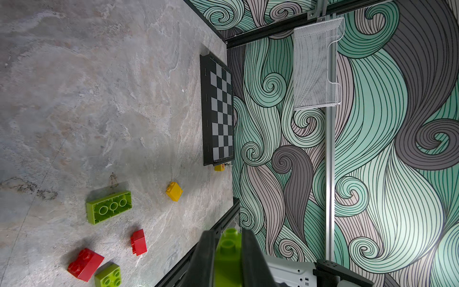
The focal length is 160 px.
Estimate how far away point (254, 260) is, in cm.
6.5
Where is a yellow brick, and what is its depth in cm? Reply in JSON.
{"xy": [174, 191], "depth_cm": 42.1}
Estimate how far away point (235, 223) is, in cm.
79.9
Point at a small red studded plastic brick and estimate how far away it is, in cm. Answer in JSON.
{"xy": [82, 268], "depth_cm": 23.8}
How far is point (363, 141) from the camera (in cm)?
60.7
